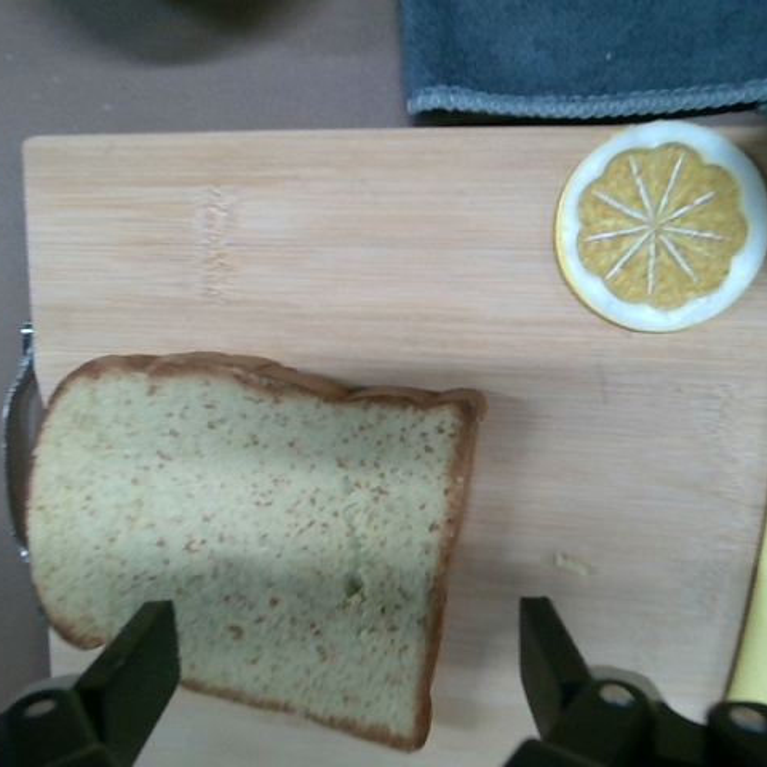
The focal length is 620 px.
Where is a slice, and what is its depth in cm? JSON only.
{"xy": [243, 529], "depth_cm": 19.5}
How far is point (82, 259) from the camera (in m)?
0.208
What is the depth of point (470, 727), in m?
0.210
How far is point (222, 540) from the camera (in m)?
0.197
